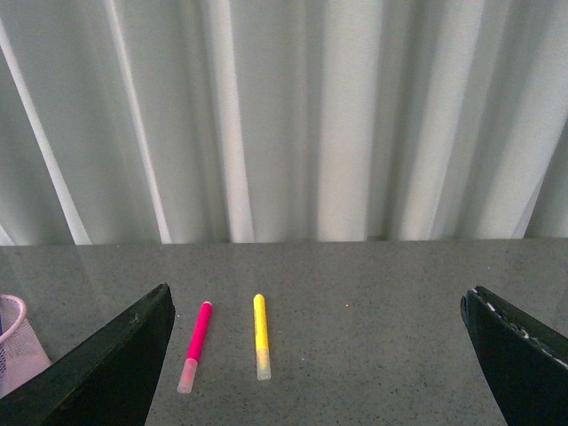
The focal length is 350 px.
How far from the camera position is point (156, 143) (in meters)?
0.554

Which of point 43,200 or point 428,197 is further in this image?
point 43,200

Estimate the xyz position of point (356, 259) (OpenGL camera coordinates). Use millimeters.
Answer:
(122, -72, -600)

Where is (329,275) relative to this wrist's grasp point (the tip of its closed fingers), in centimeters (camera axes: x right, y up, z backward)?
(6.4, -7.0, -46.5)

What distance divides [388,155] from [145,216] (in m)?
0.462

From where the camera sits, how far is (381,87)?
1.711 ft

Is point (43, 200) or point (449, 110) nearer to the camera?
point (449, 110)

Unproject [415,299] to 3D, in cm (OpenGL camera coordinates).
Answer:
(19.1, -12.0, -51.2)

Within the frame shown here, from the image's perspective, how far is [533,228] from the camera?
0.668m

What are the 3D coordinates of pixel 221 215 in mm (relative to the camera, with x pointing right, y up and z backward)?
(-118, 4, -666)

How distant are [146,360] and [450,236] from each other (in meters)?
0.716

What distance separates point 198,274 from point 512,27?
1.975 feet

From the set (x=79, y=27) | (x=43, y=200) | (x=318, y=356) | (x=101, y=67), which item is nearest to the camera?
(x=318, y=356)

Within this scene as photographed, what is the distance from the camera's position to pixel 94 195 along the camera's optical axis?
2.035 feet

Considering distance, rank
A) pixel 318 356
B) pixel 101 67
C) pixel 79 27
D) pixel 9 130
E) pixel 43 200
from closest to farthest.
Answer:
pixel 318 356 < pixel 79 27 < pixel 101 67 < pixel 9 130 < pixel 43 200

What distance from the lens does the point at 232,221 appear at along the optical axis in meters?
0.641

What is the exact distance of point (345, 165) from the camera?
57.7 cm

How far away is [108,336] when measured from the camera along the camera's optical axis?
7.6cm

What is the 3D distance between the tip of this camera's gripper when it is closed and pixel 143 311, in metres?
0.045

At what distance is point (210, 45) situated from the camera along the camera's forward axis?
0.502 metres

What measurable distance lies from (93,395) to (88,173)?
0.619 metres

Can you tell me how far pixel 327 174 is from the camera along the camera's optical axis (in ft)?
1.961

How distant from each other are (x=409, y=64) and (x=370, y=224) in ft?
0.926

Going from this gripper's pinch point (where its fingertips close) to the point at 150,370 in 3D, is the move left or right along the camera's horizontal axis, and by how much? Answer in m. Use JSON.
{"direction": "left", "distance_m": 0.041}

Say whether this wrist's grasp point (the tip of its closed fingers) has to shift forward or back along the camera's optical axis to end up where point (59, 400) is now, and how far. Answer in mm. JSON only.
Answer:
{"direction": "back", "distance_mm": 41}

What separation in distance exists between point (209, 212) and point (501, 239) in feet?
1.794

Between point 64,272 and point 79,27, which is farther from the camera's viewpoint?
point 64,272
